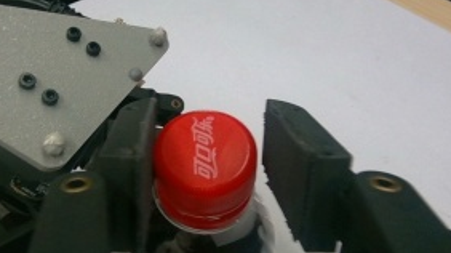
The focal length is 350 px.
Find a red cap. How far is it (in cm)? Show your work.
Location: (205, 144)
Endpoints: (205, 111), (205, 229)
Apparent size = 229 - 111 = 118 px
Physical size ~ 3.7 cm
Depth = focal length * physical size / apparent size = 350 * 3.7 / 118 = 11.0 cm
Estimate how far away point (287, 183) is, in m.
0.090
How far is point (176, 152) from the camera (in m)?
0.097
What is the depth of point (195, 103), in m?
0.365
